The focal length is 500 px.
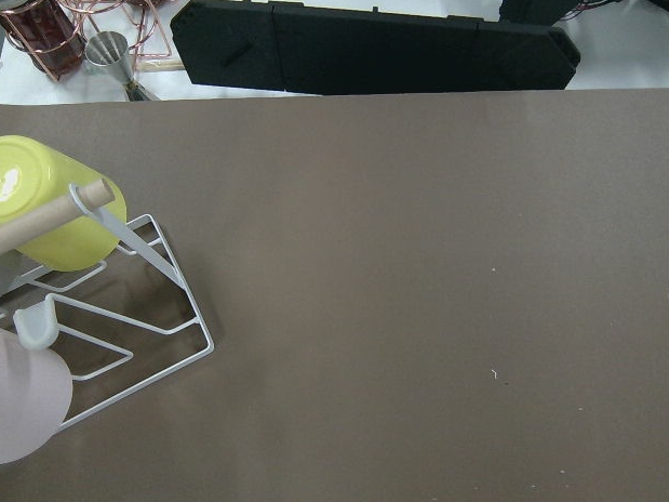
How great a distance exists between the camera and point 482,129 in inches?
18.36

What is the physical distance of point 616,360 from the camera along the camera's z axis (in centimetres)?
40.2

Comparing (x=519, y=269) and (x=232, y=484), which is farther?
(x=519, y=269)

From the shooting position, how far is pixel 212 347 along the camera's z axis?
0.400 metres

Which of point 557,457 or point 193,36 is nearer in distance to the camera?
point 557,457

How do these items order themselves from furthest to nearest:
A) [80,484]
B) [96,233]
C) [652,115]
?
[652,115], [80,484], [96,233]

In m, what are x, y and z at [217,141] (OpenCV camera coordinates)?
(-0.107, -0.101, 0.463)

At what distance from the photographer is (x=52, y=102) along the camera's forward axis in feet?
1.934

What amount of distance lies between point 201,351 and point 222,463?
8.7 cm

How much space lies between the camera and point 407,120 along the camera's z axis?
46.9cm

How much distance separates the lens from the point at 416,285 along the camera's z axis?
0.421 meters

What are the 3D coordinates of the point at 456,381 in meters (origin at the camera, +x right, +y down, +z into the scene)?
(0.096, 0.103, 0.397)

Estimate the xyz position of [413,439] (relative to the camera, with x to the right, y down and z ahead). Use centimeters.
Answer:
(6.0, 14.4, 38.4)

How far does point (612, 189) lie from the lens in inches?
17.63

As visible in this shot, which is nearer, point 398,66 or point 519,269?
point 519,269

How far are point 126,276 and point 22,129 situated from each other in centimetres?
18.2

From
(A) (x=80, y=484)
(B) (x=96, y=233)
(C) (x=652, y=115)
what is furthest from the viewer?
(C) (x=652, y=115)

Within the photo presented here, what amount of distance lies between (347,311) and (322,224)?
7.9 centimetres

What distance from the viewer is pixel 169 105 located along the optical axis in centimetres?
47.4

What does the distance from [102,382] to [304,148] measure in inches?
10.22

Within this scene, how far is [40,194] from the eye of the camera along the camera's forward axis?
27.6 cm

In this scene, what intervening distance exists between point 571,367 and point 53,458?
0.408 metres

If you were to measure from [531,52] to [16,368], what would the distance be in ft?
1.550
